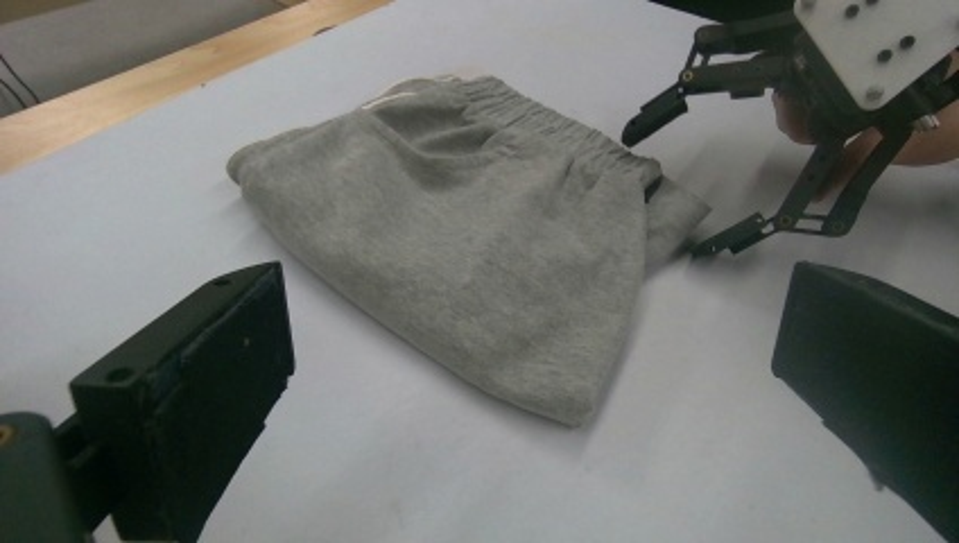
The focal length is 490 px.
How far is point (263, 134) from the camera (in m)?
0.336
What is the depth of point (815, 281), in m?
0.082
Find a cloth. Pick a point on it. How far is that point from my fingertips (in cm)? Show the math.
Where the fingertips would meet: pixel (521, 304), depth ≈ 11.4 cm
Cloth: pixel (451, 200), depth ≈ 26.7 cm
Ahead = object depth - fingertip depth = 26.7 - 11.4 = 15.3 cm
Right of the fingertips ≈ -2.5 cm
Down from the fingertips ≈ -4.6 cm
Straight-line distance = √(ahead² + right² + down²) = √(15.3² + (-2.5)² + (-4.6)²) = 16.2 cm
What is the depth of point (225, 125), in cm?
34.0
